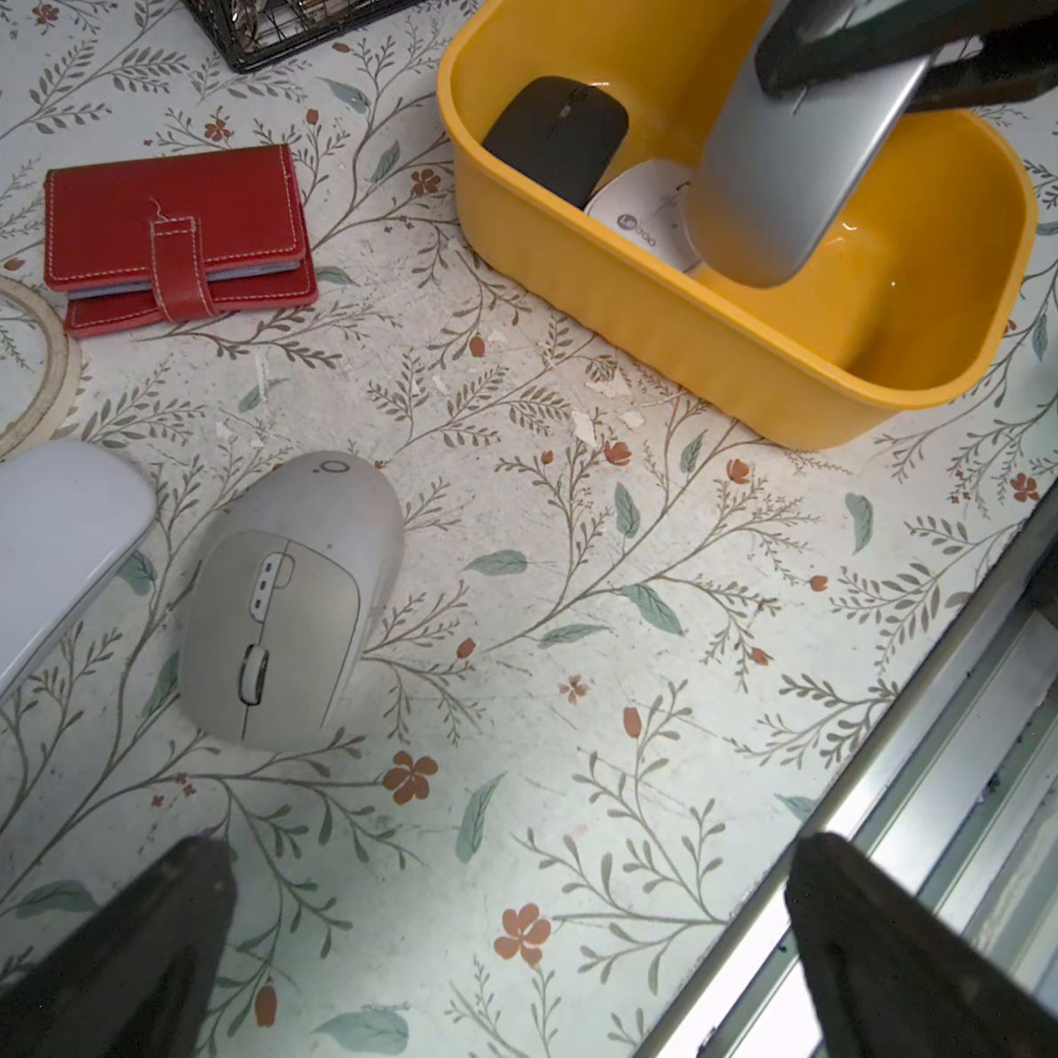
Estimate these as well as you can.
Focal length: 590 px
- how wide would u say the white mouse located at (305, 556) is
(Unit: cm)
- Around 6.1 cm across.
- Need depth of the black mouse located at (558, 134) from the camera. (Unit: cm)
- The camera is 28.7 cm from the black mouse located at (558, 134).
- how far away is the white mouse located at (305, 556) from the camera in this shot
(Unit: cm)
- The camera is 19.8 cm from the white mouse located at (305, 556).
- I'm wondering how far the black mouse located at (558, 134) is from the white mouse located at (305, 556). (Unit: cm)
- approx 22.7 cm
